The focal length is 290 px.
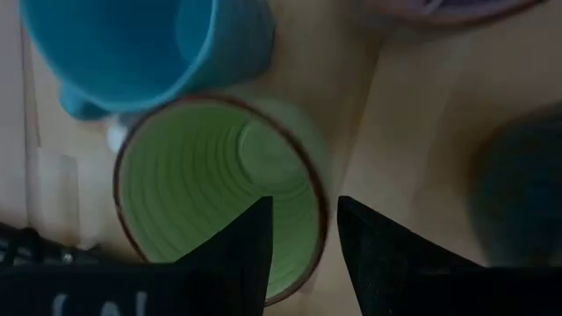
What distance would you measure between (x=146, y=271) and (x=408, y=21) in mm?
182

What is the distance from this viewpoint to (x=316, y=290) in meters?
0.22

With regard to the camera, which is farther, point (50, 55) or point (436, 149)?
point (436, 149)

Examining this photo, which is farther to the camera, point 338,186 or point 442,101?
point 338,186

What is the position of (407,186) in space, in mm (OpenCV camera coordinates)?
(82, 17, 187)

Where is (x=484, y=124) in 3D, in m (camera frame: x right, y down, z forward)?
(0.120, -0.022, 0.167)

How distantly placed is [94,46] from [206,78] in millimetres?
65

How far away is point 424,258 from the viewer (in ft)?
0.20

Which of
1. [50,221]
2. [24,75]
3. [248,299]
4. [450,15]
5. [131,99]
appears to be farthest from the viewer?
[50,221]

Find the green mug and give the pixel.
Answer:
(219, 193)

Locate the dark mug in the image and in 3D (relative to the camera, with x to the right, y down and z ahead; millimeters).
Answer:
(518,202), at (146, 26, 174)

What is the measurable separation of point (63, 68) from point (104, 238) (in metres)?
0.19

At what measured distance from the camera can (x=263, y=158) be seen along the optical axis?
20.0cm

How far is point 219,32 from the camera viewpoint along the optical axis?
0.10 m

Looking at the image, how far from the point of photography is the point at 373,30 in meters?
0.17

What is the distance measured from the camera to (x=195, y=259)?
60 mm

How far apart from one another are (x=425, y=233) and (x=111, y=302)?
0.20 metres

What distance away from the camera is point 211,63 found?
0.10 m

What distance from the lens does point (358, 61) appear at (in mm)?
174
